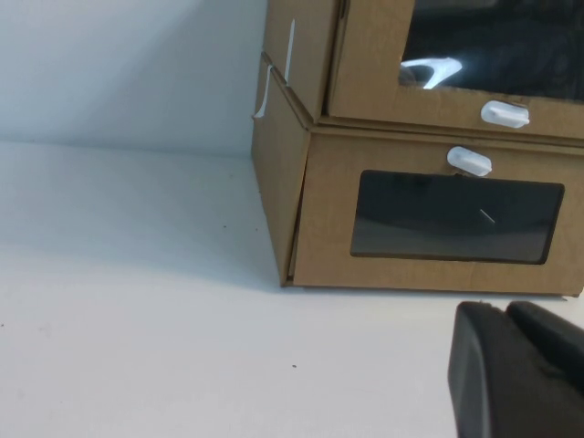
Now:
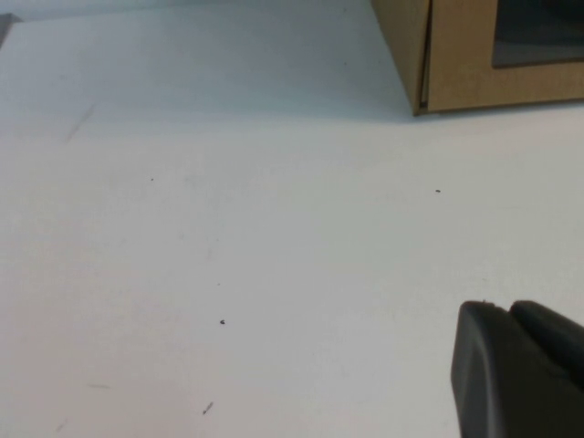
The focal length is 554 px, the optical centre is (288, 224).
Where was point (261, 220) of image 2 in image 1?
[113, 381]
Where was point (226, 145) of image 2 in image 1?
[91, 294]
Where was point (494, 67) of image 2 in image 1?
[352, 254]
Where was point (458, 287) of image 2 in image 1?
out of view
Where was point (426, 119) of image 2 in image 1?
[292, 291]
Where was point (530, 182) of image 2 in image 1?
[377, 365]
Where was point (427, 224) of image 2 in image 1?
[281, 399]
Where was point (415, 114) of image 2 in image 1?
[282, 285]
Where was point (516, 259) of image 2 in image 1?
out of view
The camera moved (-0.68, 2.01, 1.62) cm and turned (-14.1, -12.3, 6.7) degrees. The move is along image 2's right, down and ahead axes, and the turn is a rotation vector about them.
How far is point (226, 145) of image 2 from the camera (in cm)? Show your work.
In image 1: (91, 294)
Lens distortion: small
Corrected for the turn = (91, 294) rotated by (14.1, 12.3, -6.7) degrees = (219, 171)
Shift in y = 171 − 145 = 26 px
Pixels from centre = 171 − 224 = -53 px
Depth = (focal length × move down − pixels from centre × move ahead) ÷ shift = (554 × 2.01 − (-53) × 1.62) ÷ 26 = (1113.54 − (-85.86)) ÷ 26 = 1199.4 ÷ 26 = 46.1 cm
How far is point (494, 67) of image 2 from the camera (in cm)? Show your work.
In image 1: (352, 254)
Lens distortion: small
Corrected for the turn = (352, 254) rotated by (14.1, 12.3, -6.7) degrees = (475, 98)
Shift in y = 98 − 67 = 31 px
Pixels from centre = 98 − 224 = -126 px
Depth = (focal length × move down − pixels from centre × move ahead) ÷ shift = (554 × 2.01 − (-126) × 1.62) ÷ 31 = (1113.54 − (-204.12)) ÷ 31 = 1317.66 ÷ 31 = 42.5 cm
